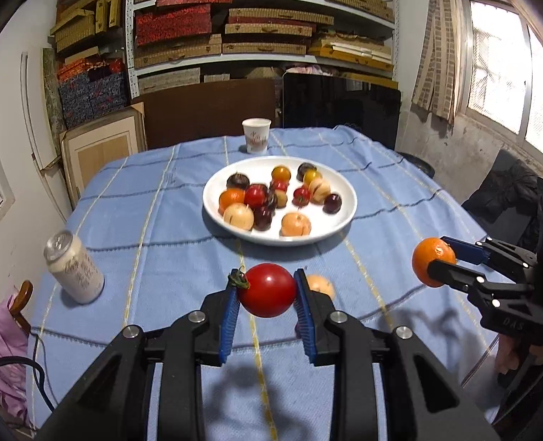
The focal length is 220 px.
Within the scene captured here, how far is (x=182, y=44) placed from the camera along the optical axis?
2.872 ft

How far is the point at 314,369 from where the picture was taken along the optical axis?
17.9cm

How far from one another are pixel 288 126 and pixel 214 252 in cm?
121.9

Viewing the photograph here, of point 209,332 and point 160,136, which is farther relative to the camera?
point 160,136

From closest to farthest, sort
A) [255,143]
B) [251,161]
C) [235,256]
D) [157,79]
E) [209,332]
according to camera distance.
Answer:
[209,332] < [235,256] < [251,161] < [255,143] < [157,79]

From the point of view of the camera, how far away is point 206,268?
0.900 ft

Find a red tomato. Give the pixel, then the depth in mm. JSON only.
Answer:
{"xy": [266, 289], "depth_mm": 99}

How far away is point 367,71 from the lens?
1259mm

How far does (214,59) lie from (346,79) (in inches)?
33.70

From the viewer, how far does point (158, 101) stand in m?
1.049

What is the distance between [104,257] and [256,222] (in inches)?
10.04

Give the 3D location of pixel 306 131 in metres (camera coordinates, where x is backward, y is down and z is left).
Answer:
(-0.719, -0.314, -0.125)

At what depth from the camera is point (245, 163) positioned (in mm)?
442

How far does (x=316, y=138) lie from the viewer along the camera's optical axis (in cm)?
66.4

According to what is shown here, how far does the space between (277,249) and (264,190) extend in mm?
97

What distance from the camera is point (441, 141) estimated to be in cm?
117.7

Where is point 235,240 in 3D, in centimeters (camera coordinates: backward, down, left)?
(-31.5, 2.9, 5.2)

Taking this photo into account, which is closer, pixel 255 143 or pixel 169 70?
pixel 255 143
